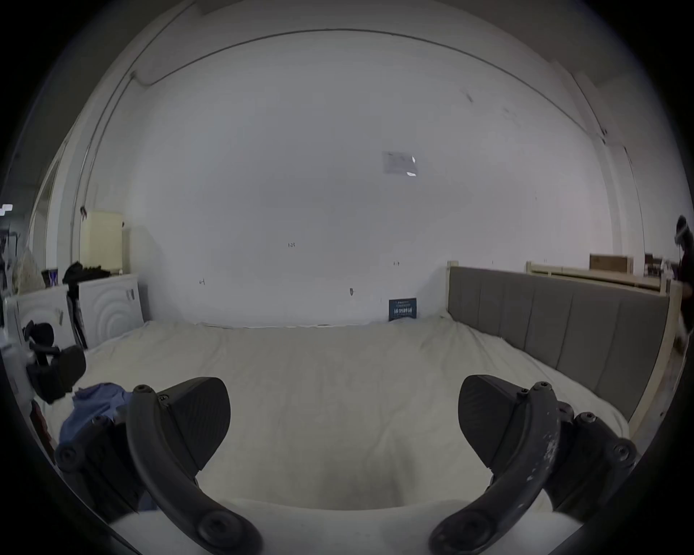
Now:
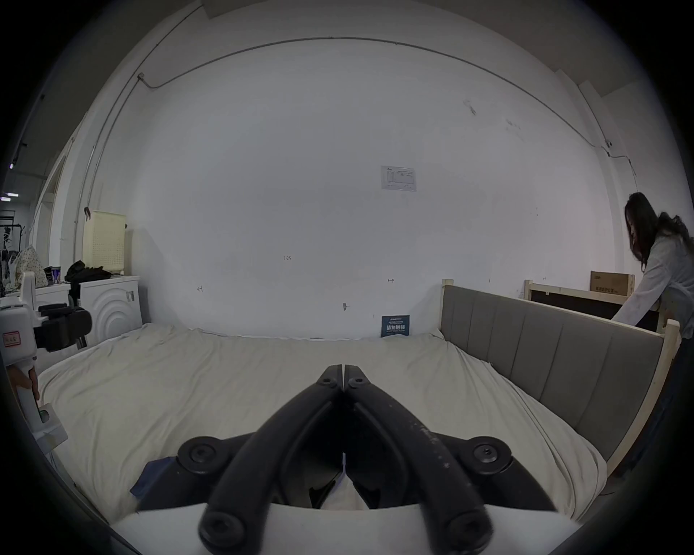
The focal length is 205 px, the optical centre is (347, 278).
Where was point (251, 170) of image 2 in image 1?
[250, 160]
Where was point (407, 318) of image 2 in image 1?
[414, 301]
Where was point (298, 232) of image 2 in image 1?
[301, 219]
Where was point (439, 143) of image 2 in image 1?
[437, 129]
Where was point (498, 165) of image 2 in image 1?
[495, 149]
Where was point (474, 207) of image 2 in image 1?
[474, 191]
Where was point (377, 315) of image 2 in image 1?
[384, 298]
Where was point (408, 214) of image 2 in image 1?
[410, 197]
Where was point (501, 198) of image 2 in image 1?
[500, 181]
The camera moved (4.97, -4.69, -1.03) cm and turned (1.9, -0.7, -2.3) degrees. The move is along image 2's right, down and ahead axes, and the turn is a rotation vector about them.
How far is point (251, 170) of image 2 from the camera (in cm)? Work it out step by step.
Match in image 1: (250, 160)
Lens distortion: too large to triangulate
Depth by eye: about 111.7 cm
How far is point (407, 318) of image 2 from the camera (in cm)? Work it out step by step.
Match in image 1: (414, 301)
Lens distortion: small
With the camera's turn undone = (414, 301) rotated by (-1.9, 0.7, 2.3) degrees = (416, 311)
Disparity in x = 416 - 407 = 9 px, too small to triangulate
Depth by eye: about 121.9 cm
